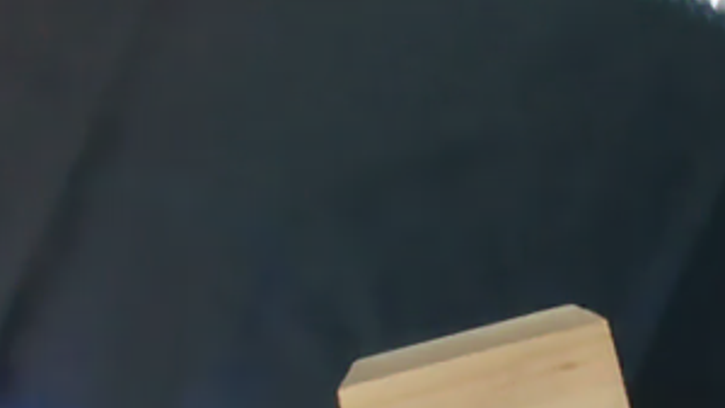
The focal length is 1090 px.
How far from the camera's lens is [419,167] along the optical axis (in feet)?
1.331

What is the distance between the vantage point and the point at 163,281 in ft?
1.334

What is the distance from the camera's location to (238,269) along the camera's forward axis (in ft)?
1.336

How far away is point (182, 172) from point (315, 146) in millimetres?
47

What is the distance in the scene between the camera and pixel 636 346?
1.356 feet

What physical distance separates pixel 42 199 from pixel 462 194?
0.147 m

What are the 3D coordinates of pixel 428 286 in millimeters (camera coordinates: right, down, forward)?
(25, 31, 409)

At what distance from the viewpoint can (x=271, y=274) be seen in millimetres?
408

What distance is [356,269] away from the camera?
1.340 feet

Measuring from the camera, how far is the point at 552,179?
40.7 cm

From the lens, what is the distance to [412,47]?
0.402 meters

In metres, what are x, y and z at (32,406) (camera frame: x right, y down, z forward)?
(-0.113, 0.070, 0.409)

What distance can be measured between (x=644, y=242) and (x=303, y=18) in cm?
15.4

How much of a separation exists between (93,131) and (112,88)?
0.017 meters

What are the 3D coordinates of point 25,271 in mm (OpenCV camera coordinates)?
(-116, 23, 405)

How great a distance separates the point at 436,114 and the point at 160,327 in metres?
0.124

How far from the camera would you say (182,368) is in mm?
409

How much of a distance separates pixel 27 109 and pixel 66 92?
14mm
